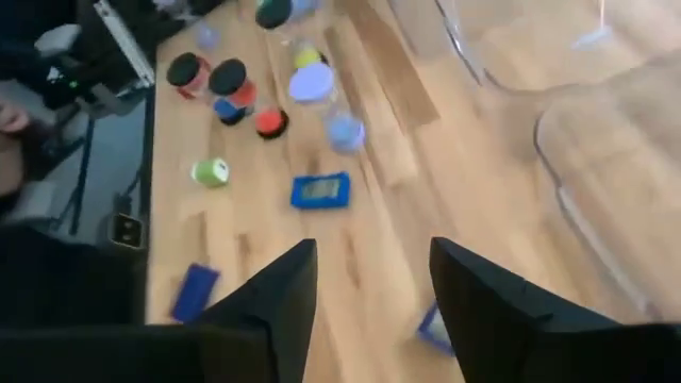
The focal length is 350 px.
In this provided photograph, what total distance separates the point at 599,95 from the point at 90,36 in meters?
0.905

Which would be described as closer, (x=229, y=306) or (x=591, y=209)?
(x=229, y=306)

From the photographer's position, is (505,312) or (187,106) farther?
(187,106)

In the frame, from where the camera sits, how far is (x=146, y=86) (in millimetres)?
624

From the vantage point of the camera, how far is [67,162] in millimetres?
2200

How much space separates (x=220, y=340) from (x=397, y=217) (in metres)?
0.305

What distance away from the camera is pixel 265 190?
417 mm

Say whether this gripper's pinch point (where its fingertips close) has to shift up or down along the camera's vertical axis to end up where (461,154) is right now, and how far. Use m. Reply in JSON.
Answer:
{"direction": "up", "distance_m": 0.054}

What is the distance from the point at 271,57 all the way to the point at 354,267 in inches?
13.82

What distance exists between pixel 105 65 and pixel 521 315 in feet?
2.913

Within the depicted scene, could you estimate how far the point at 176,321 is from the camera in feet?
1.267

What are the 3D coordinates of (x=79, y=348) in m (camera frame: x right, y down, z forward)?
(-0.027, 0.016, 0.035)

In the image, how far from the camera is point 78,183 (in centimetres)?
200.4

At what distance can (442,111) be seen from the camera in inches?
14.42

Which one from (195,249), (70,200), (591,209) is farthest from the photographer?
(70,200)

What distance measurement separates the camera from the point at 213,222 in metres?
0.430

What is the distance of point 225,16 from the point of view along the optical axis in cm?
61.7

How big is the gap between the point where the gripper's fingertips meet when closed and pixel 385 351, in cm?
22.0

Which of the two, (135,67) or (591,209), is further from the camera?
(135,67)

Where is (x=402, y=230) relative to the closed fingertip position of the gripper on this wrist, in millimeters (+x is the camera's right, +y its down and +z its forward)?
(43, 19, 222)

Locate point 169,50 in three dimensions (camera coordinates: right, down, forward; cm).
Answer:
(-33.7, -26.6, 64.6)

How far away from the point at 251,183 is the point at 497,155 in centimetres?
28.4

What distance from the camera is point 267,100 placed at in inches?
19.00

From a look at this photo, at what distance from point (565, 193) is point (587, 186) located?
17 millimetres

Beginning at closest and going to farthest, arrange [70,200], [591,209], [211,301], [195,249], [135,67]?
[591,209] → [211,301] → [195,249] → [135,67] → [70,200]

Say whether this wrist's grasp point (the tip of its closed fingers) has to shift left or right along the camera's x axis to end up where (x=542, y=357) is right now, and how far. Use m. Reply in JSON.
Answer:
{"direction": "right", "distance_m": 0.021}

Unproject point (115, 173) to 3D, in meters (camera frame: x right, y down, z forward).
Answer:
(-1.299, -0.097, 1.910)
